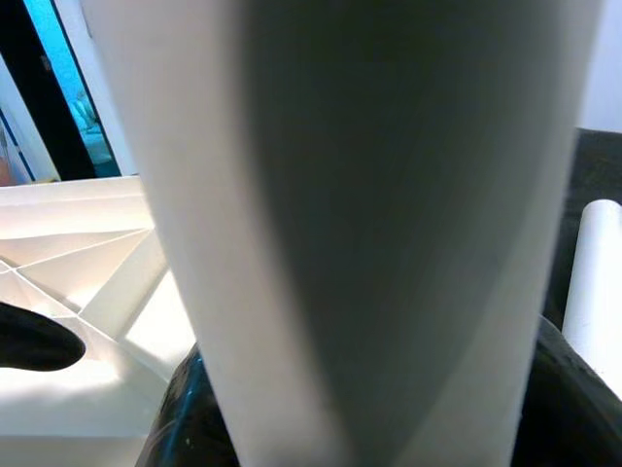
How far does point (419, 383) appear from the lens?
5.5cm

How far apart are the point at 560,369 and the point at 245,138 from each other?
0.198ft

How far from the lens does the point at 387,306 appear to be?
49 mm

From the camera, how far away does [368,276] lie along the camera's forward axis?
47 millimetres

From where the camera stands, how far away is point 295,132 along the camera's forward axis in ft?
0.133

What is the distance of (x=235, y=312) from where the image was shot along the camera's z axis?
5.2cm

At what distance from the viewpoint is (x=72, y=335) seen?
0.149 meters

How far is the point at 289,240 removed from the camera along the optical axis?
0.045 metres

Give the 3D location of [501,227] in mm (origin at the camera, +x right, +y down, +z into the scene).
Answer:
(24, 0, 50)

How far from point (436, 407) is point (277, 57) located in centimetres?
5.1

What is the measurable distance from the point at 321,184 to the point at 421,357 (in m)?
0.028

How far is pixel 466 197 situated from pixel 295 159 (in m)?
0.021

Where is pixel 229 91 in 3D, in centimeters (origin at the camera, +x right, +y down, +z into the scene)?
(-0.8, -1.4, 4.0)

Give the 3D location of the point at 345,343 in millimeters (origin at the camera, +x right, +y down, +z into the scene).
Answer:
(4, 15, 50)

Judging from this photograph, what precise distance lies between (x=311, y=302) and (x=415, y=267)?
0.013 m

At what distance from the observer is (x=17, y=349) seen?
0.448 feet

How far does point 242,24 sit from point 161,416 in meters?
0.057

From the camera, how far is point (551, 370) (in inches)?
2.47

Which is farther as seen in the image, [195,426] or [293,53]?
[195,426]
